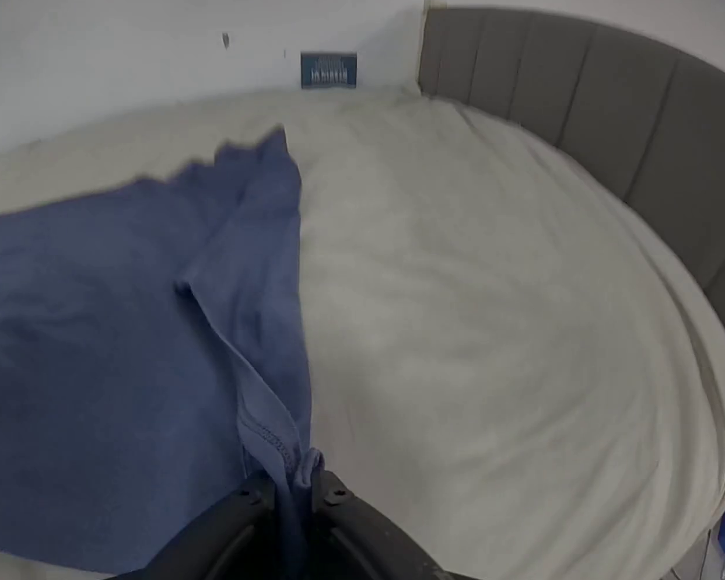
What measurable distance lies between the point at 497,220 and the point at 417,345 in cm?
19.1

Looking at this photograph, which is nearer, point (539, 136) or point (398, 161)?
point (398, 161)

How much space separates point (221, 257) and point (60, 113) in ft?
3.69

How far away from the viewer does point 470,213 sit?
0.33 m

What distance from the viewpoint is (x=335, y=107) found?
0.62 metres

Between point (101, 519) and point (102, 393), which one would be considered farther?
point (102, 393)

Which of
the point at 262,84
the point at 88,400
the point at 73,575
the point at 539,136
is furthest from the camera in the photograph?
the point at 262,84

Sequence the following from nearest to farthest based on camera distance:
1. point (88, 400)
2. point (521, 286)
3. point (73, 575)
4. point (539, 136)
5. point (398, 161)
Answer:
point (73, 575)
point (88, 400)
point (521, 286)
point (398, 161)
point (539, 136)

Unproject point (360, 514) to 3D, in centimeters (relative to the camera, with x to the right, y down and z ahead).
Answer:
(0.2, 5.7, 7.2)

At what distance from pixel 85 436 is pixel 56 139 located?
0.98 meters

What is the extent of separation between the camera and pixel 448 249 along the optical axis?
0.28 meters

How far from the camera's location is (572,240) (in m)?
0.32

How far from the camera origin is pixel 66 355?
0.15 metres

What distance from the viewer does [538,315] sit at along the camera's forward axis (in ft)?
0.79

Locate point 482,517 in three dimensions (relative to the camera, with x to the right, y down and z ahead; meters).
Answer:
(0.066, 0.110, 0.136)

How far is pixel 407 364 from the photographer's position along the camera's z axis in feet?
0.65

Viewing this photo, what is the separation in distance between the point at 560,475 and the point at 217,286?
0.24 meters

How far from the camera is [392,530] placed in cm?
6.6

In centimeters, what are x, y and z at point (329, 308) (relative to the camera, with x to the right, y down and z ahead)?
(-2.2, 1.2, 22.2)

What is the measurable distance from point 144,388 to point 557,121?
0.64 metres

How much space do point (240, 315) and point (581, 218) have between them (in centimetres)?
39.1

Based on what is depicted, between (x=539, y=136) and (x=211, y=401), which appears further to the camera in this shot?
(x=539, y=136)

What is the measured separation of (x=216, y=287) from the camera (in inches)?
7.83
